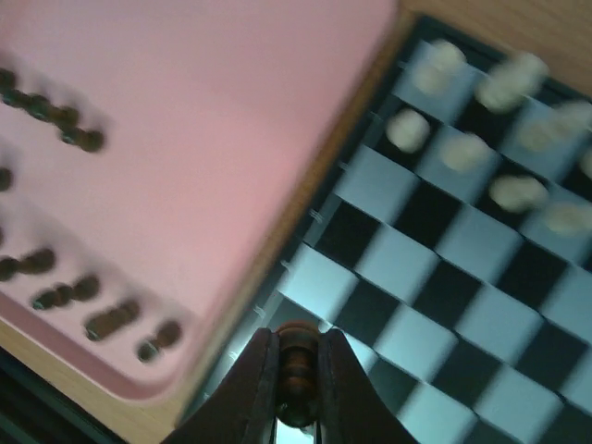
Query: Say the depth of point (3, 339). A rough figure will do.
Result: 25 cm
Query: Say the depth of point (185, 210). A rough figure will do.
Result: 23 cm
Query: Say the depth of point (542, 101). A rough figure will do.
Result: 19 cm
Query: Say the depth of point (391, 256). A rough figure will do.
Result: 20 cm
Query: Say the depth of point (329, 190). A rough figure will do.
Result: 21 cm
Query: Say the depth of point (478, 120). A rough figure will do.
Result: 19 cm
